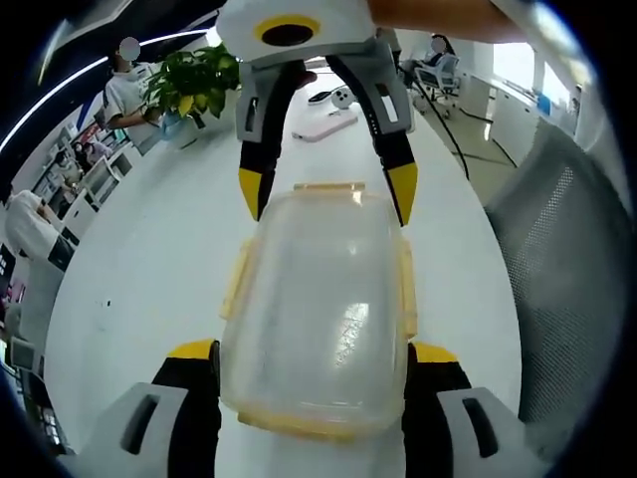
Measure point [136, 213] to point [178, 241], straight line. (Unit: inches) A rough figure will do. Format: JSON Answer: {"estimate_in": 10}
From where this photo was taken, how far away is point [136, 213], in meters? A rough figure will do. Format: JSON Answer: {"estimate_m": 0.37}
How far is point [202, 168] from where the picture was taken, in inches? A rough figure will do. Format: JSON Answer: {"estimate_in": 16}
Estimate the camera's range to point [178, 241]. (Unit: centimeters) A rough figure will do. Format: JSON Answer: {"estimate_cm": 27}
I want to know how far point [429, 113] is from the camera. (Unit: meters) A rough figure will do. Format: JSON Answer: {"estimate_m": 2.26}
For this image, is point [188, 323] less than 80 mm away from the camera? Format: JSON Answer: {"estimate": false}
